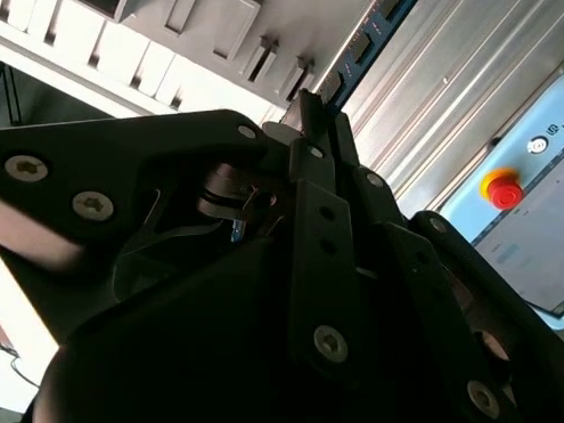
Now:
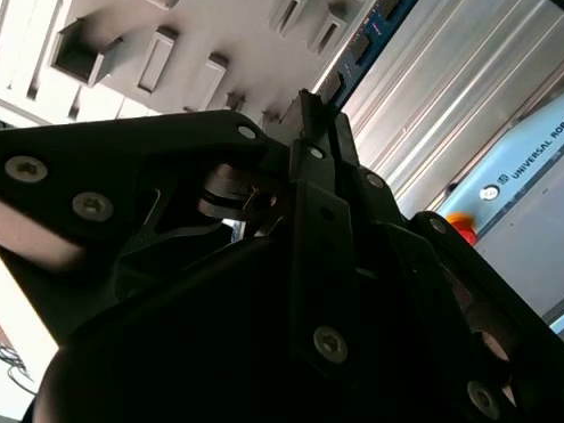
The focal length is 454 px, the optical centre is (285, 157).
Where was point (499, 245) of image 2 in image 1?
[544, 205]
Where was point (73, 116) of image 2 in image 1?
[93, 65]
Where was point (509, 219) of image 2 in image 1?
[556, 175]
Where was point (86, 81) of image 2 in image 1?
[111, 15]
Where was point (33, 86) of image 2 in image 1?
[51, 30]
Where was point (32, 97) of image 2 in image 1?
[50, 42]
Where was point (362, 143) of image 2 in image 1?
[401, 93]
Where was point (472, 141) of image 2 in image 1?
[517, 92]
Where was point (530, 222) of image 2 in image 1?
out of view
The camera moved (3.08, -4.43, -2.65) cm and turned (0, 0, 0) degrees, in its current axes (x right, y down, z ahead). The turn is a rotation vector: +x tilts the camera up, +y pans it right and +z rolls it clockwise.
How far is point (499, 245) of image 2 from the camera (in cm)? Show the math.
Same point in image 1: (544, 205)
Lens distortion: small
Corrected for the turn = (544, 205) rotated by (0, 0, 0) degrees = (544, 205)
Parallax in x = 544 - 499 = 45 px
Pixels from centre = 544 - 285 = 259 px
Depth = (focal length * move right - pixels from centre * move ahead) / parallax = (454 * 3.08 - 259 * (-2.65)) / 45 = (1398.32 - (-686.35)) / 45 = 2084.67 / 45 = 46.3 cm
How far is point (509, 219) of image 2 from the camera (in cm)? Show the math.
Same point in image 1: (556, 175)
Lens distortion: small
Corrected for the turn = (556, 175) rotated by (0, 0, 0) degrees = (556, 175)
Parallax in x = 556 - 509 = 47 px
Pixels from centre = 556 - 285 = 271 px
Depth = (focal length * move right - pixels from centre * move ahead) / parallax = (454 * 3.08 - 271 * (-2.65)) / 47 = (1398.32 - (-718.15)) / 47 = 2116.47 / 47 = 45.0 cm
